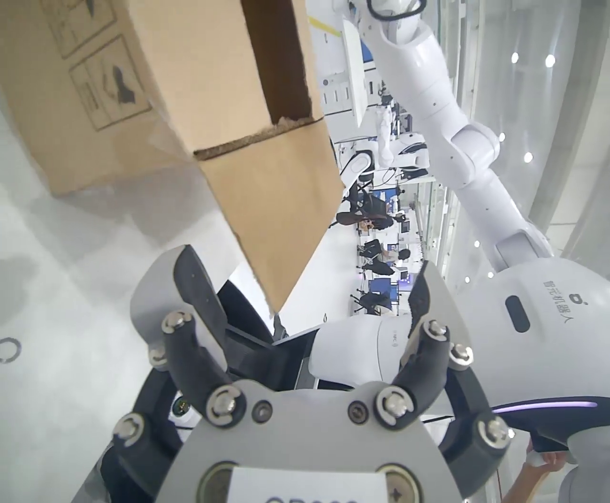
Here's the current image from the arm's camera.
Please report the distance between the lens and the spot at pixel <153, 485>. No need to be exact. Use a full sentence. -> The spot at pixel <153, 485> is at a depth of 2 inches.
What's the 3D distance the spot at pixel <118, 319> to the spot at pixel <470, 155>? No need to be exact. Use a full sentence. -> The Euclidean distance from the spot at pixel <118, 319> to the spot at pixel <470, 155> measures 25 inches.
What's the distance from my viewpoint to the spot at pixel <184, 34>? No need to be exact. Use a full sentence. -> The depth of the spot at pixel <184, 34> is 4 inches.
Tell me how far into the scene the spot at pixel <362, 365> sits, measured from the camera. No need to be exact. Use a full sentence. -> The estimated depth of the spot at pixel <362, 365> from the camera is 19 inches.
